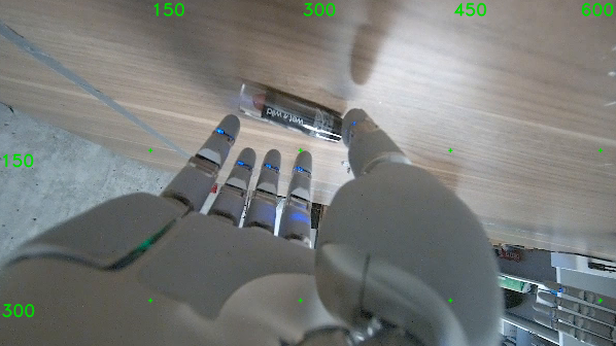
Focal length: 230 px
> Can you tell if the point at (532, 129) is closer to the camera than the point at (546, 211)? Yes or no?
Yes.
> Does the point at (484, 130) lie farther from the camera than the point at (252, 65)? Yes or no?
Yes.
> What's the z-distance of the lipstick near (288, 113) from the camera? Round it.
That's 6 inches.
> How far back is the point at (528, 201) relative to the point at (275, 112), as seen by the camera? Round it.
5 inches.
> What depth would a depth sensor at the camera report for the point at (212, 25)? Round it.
The point at (212, 25) sits about 4 inches away.
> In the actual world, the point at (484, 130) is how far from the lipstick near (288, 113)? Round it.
Close to 5 inches.
